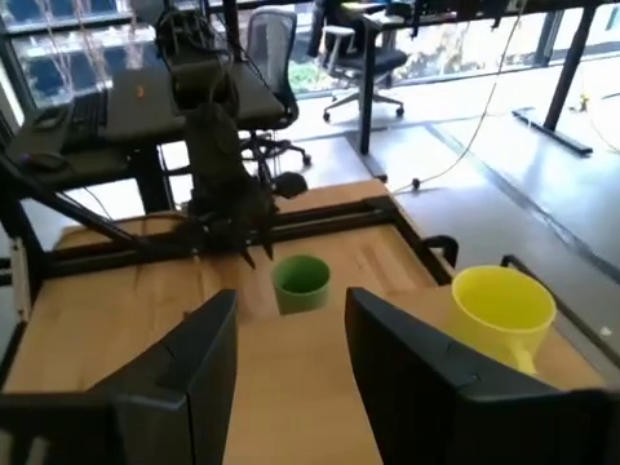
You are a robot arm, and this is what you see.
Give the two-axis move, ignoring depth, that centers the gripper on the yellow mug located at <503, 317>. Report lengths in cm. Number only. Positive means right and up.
24.2, -17.6
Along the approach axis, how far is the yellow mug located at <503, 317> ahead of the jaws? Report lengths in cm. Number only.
27.6
